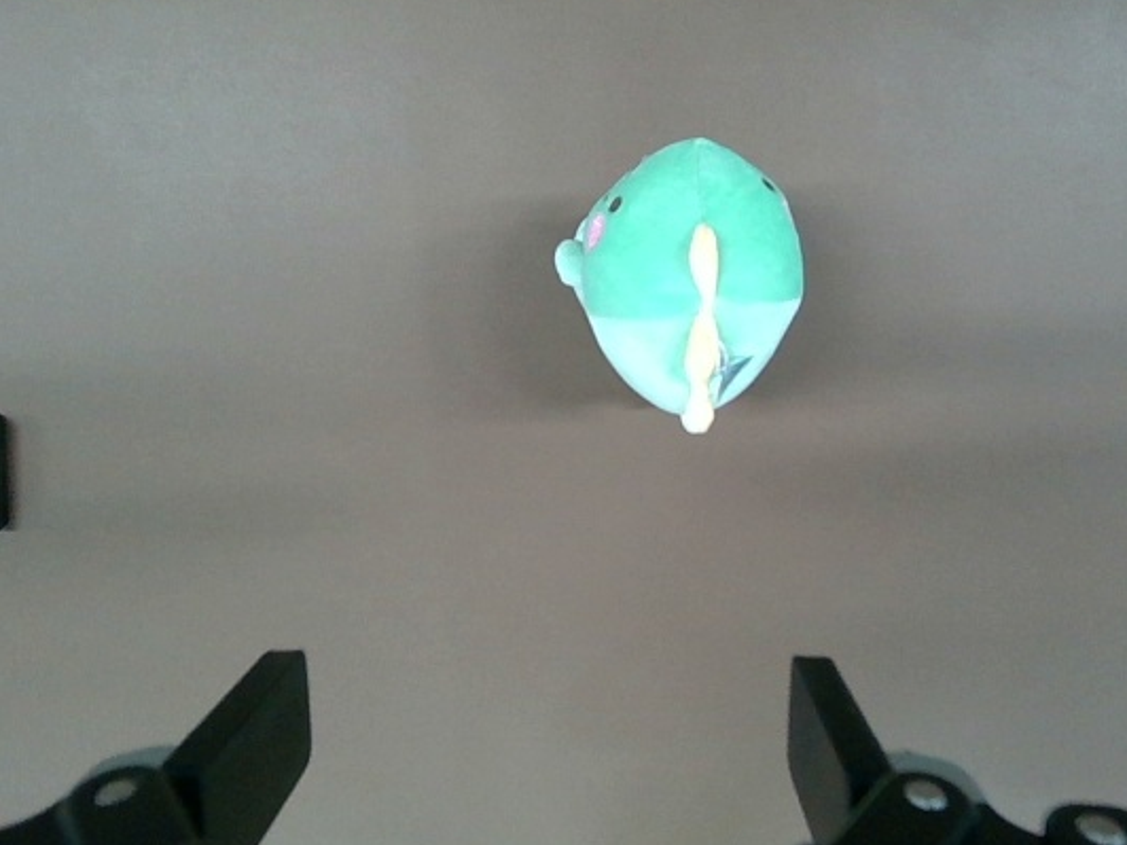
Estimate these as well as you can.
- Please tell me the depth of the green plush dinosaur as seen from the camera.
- approx. 347 mm
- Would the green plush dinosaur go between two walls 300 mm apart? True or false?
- true
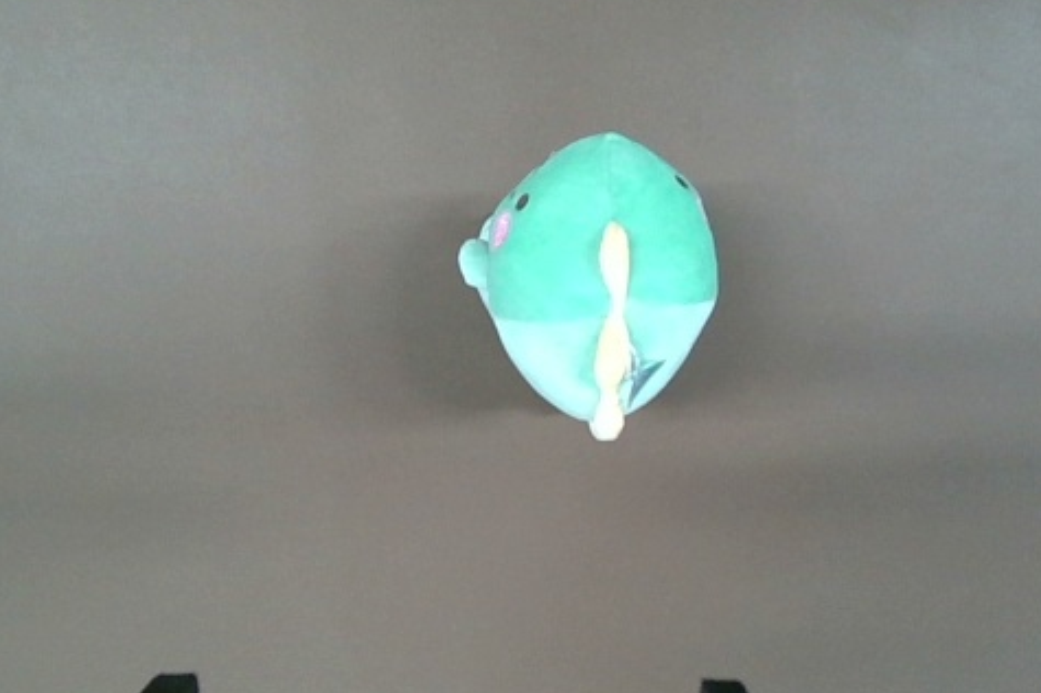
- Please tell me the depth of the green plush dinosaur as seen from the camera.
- approx. 345 mm
